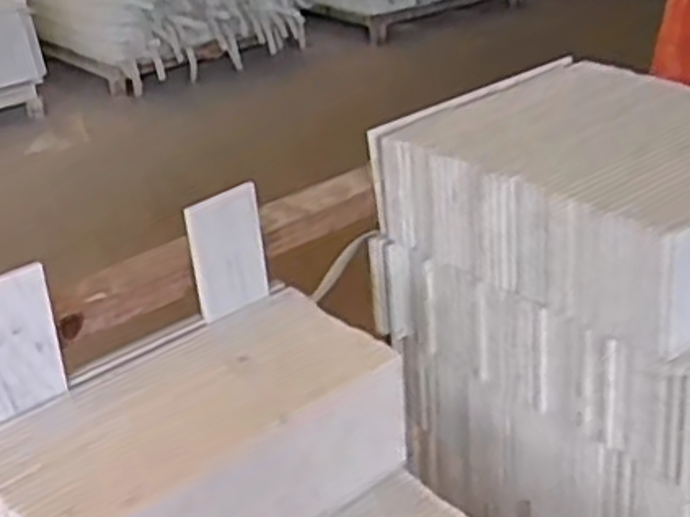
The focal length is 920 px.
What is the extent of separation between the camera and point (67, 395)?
971mm

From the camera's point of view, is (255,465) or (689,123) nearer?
(255,465)

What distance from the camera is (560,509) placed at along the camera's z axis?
1.253 m

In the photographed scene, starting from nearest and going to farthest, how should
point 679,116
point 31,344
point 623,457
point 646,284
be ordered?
point 31,344
point 646,284
point 623,457
point 679,116

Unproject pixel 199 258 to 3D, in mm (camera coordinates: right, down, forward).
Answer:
(-174, 0, 1087)

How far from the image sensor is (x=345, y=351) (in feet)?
3.430

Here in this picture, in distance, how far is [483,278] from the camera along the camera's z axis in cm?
121.4

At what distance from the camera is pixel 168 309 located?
1101 millimetres

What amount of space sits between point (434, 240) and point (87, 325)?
481 mm

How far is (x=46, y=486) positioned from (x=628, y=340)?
65.3 cm

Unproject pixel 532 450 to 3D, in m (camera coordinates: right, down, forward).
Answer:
(0.244, 0.255, 1.256)

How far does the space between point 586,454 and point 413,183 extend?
1.325 feet

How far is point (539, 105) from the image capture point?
4.443 ft

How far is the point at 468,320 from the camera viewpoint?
1256 millimetres

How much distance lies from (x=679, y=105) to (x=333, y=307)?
550 mm

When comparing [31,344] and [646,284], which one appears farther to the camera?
[646,284]

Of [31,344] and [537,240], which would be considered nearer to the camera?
[31,344]

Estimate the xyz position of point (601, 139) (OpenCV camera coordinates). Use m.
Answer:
(0.336, -0.158, 1.272)

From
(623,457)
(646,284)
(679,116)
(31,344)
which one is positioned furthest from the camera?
(679,116)

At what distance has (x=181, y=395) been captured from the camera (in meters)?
0.954

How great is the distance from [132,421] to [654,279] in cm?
57.2

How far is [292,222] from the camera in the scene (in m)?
1.238

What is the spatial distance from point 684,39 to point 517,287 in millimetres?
971
